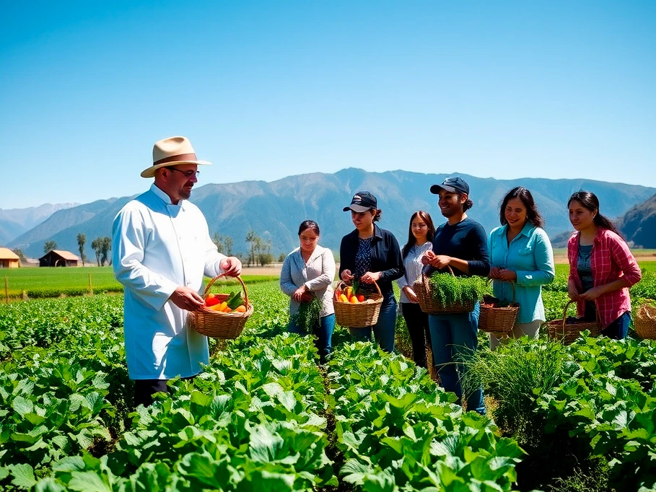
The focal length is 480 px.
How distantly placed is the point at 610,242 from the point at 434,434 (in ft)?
11.0

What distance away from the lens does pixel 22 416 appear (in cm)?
322

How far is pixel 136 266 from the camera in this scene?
11.7 ft

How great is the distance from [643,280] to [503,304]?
21.4 m

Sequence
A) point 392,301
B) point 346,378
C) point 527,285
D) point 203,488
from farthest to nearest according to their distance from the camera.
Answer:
point 392,301 > point 527,285 > point 346,378 > point 203,488

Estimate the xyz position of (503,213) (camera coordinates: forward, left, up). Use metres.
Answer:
(4.98, -1.83, 0.33)

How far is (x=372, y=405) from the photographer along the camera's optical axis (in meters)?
2.97

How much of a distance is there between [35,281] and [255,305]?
34.7 m

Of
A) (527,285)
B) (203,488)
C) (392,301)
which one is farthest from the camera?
(392,301)

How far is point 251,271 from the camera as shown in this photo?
73126 millimetres

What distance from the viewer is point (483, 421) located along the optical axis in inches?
109

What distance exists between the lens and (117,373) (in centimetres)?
508

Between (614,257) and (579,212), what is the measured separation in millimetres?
552

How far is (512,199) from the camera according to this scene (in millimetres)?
4784

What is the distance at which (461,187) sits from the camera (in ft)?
15.9

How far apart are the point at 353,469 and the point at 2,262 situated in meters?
95.3

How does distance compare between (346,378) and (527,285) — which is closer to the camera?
(346,378)

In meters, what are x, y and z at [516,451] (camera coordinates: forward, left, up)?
(2.30, -0.92, -1.00)

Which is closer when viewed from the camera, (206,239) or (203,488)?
(203,488)

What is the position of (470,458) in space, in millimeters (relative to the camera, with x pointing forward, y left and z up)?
(2248, -682, -1014)

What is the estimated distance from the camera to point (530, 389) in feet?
12.7

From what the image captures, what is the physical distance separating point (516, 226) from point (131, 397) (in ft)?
14.4

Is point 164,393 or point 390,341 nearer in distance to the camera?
point 164,393
